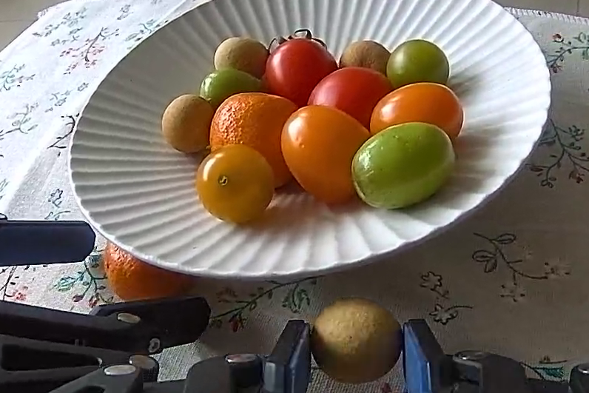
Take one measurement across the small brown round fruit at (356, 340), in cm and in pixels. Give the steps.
Physical size ≈ 2.2 cm
Opposite edges: (356, 299), (356, 383)
Size in the image = 383 − 299 = 84 px
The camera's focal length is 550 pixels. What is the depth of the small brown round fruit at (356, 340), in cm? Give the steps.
Depth = focal length × physical size / size in the image = 550 × 2.2 / 84 = 14.4 cm
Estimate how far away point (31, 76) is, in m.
0.356
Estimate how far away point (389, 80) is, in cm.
23.5
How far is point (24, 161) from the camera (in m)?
0.287
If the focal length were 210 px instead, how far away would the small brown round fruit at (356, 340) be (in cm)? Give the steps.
Depth = focal length × physical size / size in the image = 210 × 2.2 / 84 = 5.5 cm
